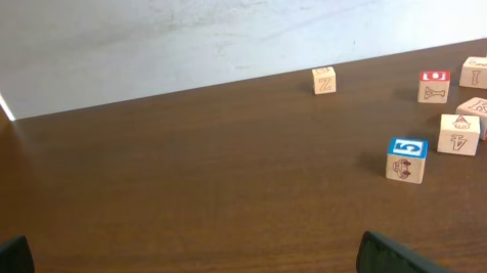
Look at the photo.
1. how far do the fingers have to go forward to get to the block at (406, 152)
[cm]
Roughly 19.4 cm.
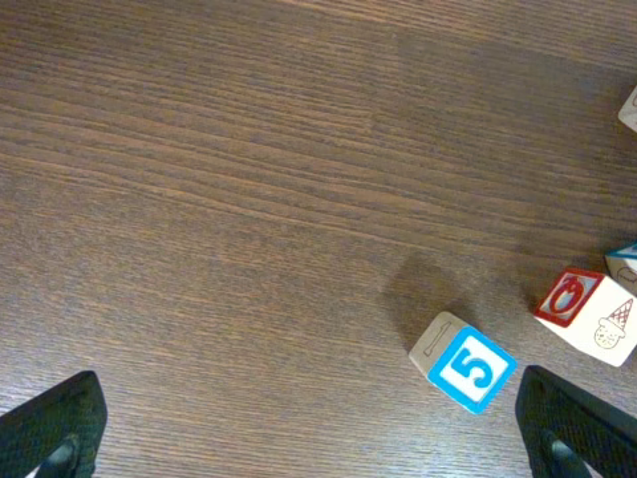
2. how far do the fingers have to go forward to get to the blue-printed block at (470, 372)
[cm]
Roughly 7.1 cm.
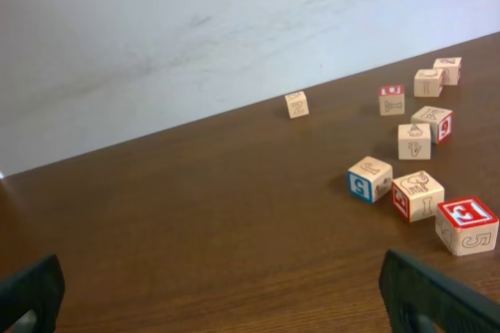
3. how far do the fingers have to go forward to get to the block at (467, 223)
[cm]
Roughly 11.9 cm.
